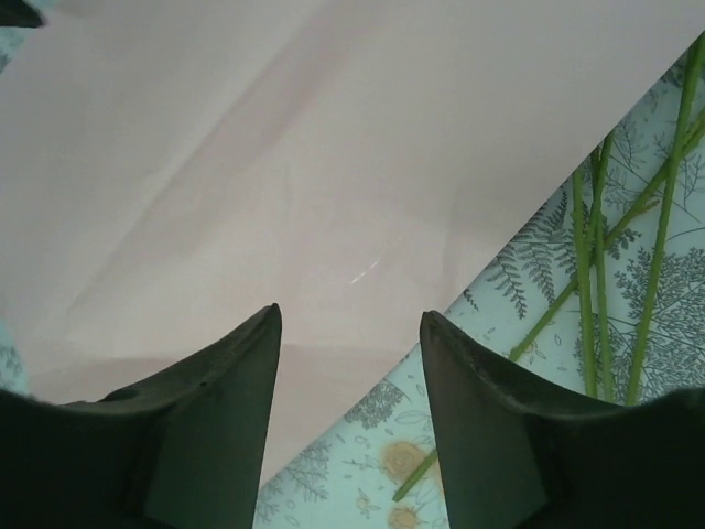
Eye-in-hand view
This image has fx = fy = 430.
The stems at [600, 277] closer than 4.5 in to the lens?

no

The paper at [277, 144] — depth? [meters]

0.356

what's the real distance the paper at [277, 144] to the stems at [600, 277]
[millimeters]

258

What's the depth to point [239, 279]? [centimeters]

35.2

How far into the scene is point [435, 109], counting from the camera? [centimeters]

31.9

